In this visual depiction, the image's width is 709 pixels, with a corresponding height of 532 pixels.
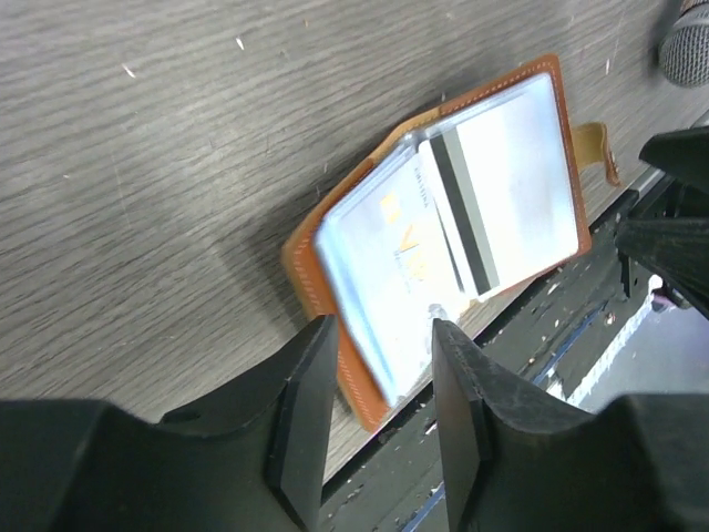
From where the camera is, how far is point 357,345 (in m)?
0.189

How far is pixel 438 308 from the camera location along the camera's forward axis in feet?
0.724

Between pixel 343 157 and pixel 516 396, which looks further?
pixel 343 157

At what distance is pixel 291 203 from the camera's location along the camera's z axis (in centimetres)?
17.4

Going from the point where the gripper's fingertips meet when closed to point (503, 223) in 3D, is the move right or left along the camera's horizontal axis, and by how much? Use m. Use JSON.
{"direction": "right", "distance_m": 0.061}

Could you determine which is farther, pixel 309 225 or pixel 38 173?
pixel 309 225

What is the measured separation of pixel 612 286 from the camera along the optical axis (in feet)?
1.176

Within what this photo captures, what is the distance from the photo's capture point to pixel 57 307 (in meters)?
0.135

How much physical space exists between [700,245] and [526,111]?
0.286 ft

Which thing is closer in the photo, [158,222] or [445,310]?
[158,222]

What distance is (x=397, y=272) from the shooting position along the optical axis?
196 mm

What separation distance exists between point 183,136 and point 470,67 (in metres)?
0.136

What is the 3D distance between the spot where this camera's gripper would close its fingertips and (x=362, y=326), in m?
0.041

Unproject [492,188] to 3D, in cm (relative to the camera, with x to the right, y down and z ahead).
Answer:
(6.2, -3.4, 21.0)

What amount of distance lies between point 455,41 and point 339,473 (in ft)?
0.656

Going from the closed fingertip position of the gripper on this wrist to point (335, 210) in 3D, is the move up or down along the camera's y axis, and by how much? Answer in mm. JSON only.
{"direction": "up", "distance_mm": 38}

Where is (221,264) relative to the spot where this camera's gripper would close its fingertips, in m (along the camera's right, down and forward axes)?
(-0.052, -0.019, 0.013)

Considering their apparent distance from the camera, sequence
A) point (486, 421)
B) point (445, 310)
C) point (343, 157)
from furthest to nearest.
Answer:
point (445, 310) → point (343, 157) → point (486, 421)

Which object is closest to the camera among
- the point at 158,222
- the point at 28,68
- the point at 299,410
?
the point at 299,410

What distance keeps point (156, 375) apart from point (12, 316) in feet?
0.139

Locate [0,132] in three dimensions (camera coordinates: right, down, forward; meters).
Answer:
(-0.085, -0.032, 0.121)

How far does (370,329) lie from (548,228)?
107mm

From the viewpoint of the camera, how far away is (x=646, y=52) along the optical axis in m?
0.325

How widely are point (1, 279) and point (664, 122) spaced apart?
0.434m

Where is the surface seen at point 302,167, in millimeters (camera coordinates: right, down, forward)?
(-18, -35, 173)

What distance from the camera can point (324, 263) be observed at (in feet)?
0.551

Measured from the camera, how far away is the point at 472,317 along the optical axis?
0.254 meters
